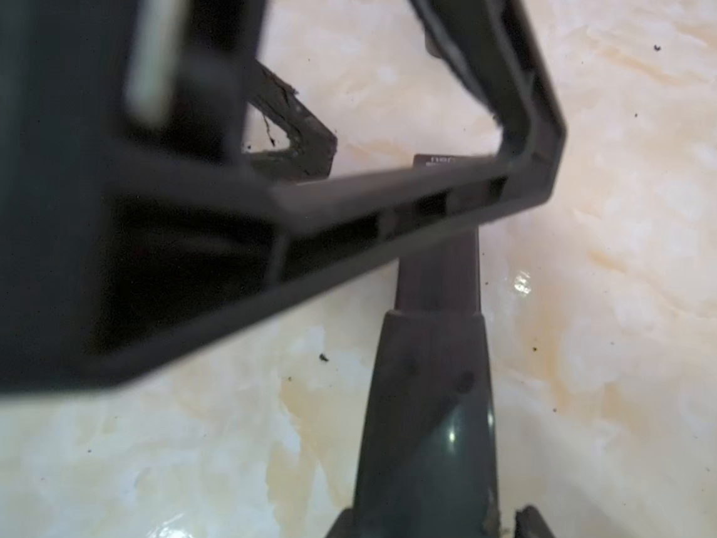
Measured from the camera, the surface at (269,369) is 16.5 centimeters away.
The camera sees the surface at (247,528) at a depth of 13.7 centimeters.
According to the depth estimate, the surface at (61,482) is 15.7 centimeters from the camera.
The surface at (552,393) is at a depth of 13.9 centimeters.
